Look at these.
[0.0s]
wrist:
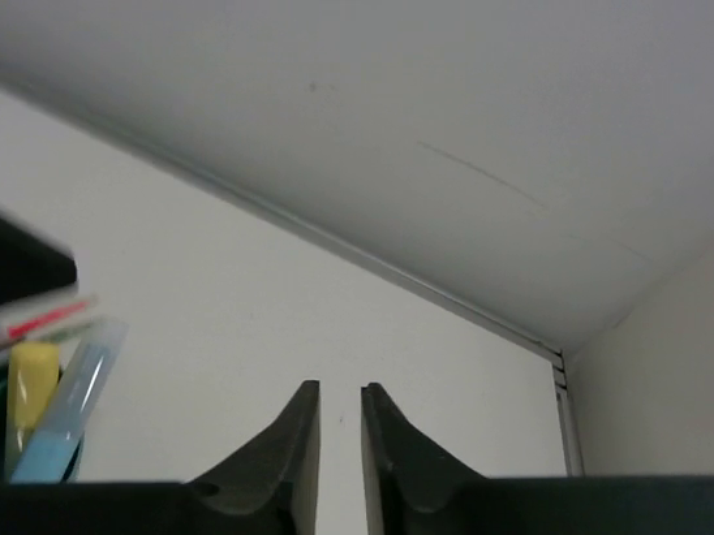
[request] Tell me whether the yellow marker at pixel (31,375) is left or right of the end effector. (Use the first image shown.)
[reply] Left
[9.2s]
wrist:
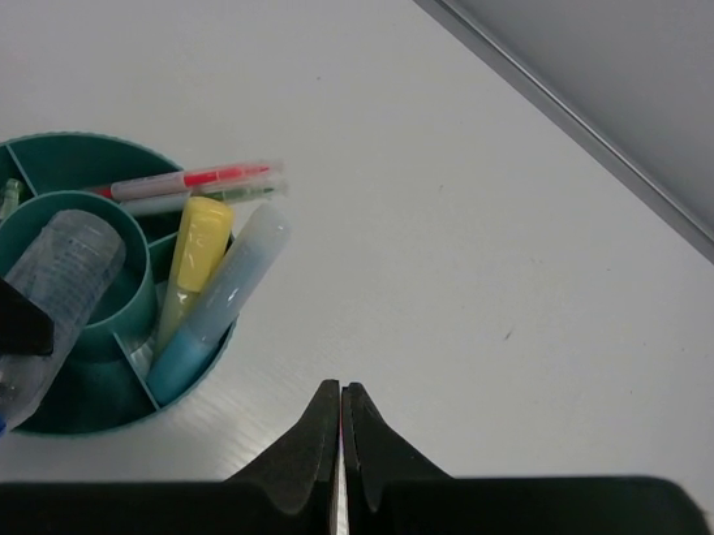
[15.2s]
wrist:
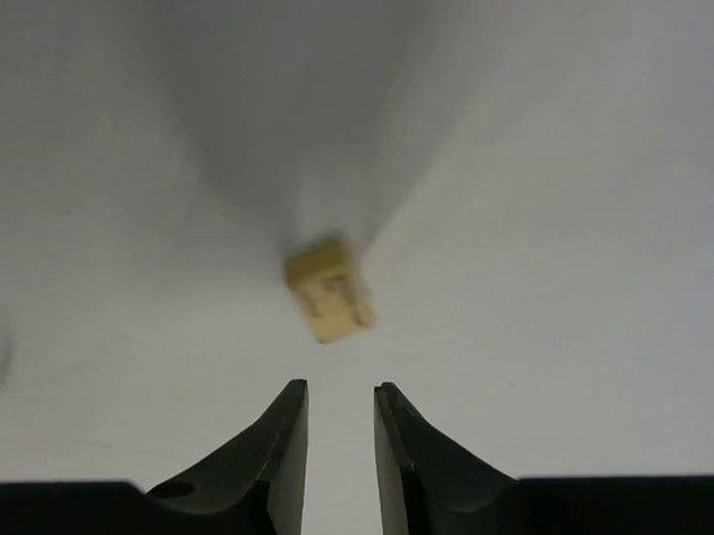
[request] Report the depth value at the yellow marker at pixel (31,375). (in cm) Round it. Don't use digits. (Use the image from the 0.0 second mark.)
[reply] Twenty-eight centimetres
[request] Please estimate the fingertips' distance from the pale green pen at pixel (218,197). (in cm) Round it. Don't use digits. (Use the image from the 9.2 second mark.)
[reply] Fifteen centimetres
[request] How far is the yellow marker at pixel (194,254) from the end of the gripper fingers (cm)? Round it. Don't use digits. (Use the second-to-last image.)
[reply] Thirteen centimetres
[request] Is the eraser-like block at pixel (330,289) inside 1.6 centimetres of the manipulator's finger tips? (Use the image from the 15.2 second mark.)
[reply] No
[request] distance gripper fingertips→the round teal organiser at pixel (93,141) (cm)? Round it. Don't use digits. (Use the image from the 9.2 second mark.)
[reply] Twenty centimetres
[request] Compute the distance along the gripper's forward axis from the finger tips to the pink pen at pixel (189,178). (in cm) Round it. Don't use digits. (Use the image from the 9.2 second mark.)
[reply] Fourteen centimetres
